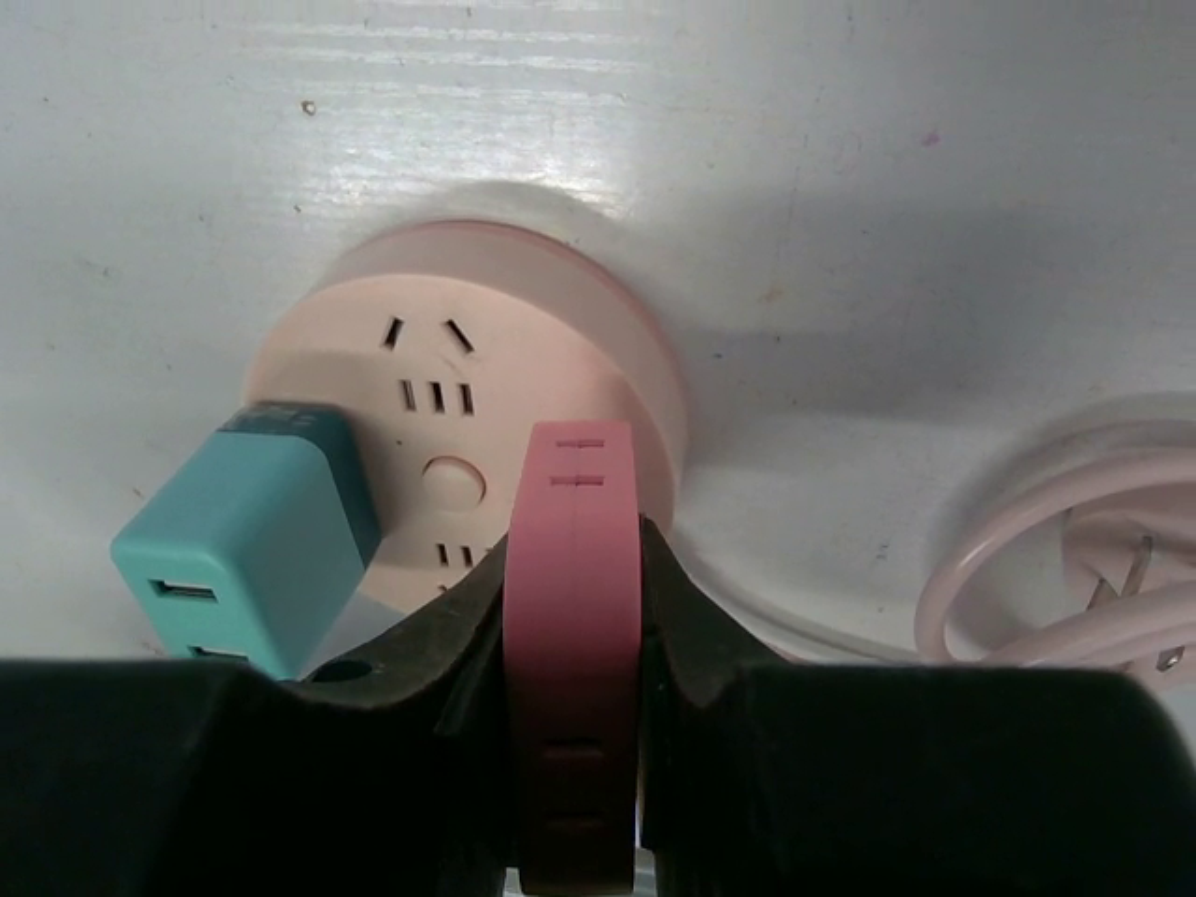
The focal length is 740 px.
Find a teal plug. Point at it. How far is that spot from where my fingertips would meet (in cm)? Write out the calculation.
Where the fingertips would meet: at (586, 536), depth ≈ 14.9 cm
Teal plug: at (251, 550), depth ≈ 12.7 cm
Forward = object depth − fingertip depth = 12.7 − 14.9 = -2.2 cm
Right of the fingertips ≈ -5.8 cm
Down from the fingertips ≈ 0.0 cm
Straight-line distance = √(forward² + right² + down²) = √((-2.2)² + (-5.8)² + 0.0²) = 6.2 cm
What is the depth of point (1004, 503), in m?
0.18
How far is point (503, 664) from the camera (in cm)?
9.7
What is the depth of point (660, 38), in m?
0.13
